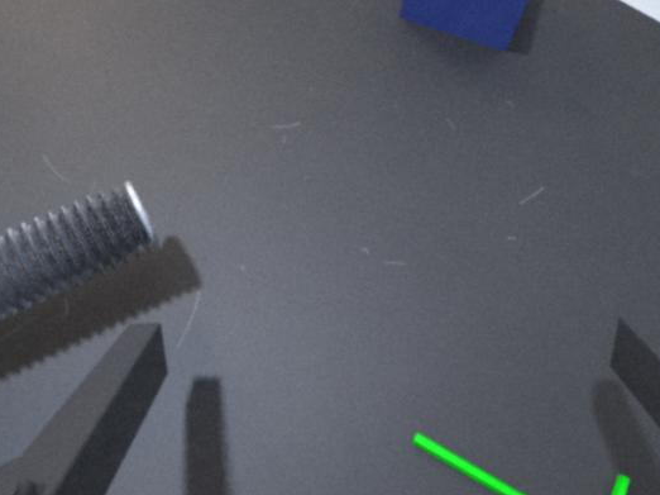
Operator: Is the surface at (49, 174) less than 3in away from where the picture was taken?
Robot: No
Operator: Estimate the distance between the camera and the surface at (152, 299). Use a full sentence.
Robot: Judging by eye, the surface at (152, 299) is 6.5in from the camera.
Operator: Depth ordering question: the surface at (211, 290) in front of the surface at (101, 76) relative to the camera?
Robot: Yes
Operator: Need to know the nearer one: the surface at (653, 200) or the surface at (546, 24). Use a full sentence.
Robot: Depth-wise, of the surface at (653, 200) and the surface at (546, 24), the nearer is the surface at (653, 200).
Operator: i need the depth for the surface at (115, 313)
Use a full sentence.
Robot: Judging by eye, the surface at (115, 313) is 6.4in from the camera.
